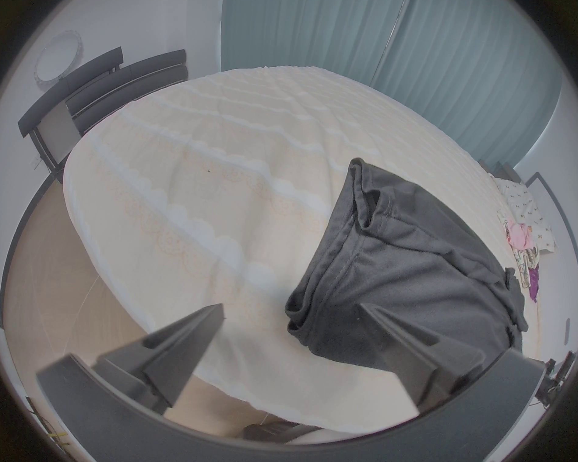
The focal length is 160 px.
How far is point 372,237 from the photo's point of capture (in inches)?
5.23

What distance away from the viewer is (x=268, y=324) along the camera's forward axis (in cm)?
8.5

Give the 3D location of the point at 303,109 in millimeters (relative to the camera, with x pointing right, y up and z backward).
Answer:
(26, 221, -243)

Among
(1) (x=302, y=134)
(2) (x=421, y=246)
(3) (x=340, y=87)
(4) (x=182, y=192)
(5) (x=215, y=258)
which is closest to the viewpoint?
(5) (x=215, y=258)

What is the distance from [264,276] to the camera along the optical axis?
0.10 meters

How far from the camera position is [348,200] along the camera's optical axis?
148 mm

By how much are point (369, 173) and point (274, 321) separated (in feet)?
0.59

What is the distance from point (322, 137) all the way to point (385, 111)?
0.45m

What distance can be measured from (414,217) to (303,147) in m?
0.16

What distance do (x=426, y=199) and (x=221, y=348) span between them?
10.38 inches

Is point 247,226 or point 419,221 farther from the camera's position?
point 419,221

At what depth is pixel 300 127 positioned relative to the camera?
206mm

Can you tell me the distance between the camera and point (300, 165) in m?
0.16

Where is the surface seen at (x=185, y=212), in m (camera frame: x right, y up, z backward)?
(-0.081, 0.015, -0.111)

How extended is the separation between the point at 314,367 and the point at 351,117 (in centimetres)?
39.1

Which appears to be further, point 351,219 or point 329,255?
point 351,219

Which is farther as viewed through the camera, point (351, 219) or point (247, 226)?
point (351, 219)

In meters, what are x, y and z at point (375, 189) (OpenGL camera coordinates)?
(0.092, 0.044, -0.153)

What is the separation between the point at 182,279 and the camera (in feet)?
0.28

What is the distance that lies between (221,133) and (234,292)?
187mm

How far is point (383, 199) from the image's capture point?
0.15 m

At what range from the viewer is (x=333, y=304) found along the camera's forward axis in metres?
0.10

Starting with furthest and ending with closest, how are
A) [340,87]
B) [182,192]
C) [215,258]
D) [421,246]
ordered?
1. [340,87]
2. [421,246]
3. [182,192]
4. [215,258]
